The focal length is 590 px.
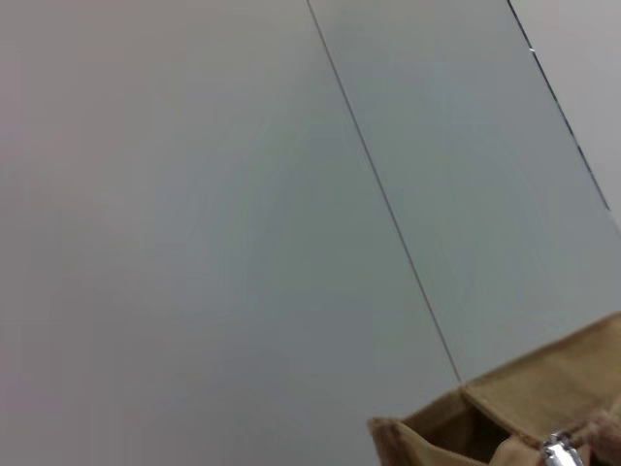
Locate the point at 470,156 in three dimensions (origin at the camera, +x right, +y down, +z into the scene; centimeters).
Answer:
(17.6, -8.4, 62.9)

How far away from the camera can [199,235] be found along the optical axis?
0.480 meters

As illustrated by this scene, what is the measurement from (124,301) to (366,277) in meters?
0.212

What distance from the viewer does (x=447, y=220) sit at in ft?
1.950

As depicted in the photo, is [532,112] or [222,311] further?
[532,112]

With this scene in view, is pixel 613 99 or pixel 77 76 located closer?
pixel 77 76

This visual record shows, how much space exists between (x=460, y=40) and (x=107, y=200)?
1.421 feet

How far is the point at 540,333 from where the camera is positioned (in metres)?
0.608

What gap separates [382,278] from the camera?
21.37 inches

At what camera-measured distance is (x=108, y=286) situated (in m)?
0.441

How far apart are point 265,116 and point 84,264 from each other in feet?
0.673

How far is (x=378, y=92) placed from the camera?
0.598m

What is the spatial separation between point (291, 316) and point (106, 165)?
192 millimetres

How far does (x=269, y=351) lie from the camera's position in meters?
0.476

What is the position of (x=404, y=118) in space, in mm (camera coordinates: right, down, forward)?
(102, -119, 604)

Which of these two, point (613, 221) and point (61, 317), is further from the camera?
point (613, 221)

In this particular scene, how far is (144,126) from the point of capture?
485 millimetres

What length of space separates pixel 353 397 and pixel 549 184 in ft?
1.144

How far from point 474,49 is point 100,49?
40.9 cm

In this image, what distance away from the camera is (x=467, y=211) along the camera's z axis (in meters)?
0.608

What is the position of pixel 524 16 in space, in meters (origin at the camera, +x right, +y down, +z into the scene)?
(0.267, -0.265, 0.723)
